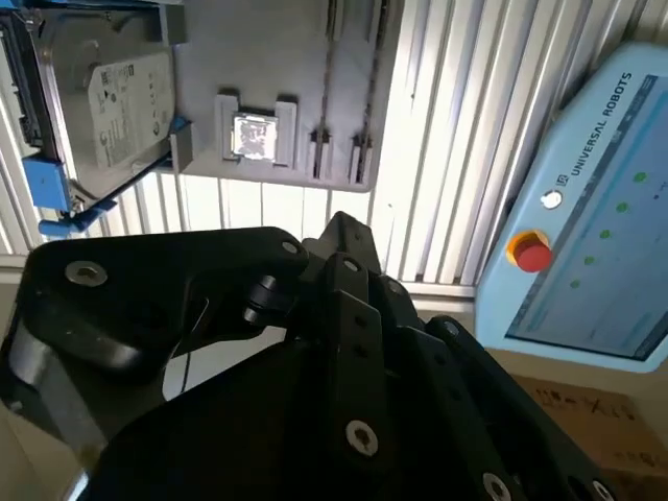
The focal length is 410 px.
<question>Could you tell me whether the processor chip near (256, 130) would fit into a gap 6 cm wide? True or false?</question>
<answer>true</answer>
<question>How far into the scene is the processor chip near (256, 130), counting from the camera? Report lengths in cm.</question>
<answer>33.6</answer>
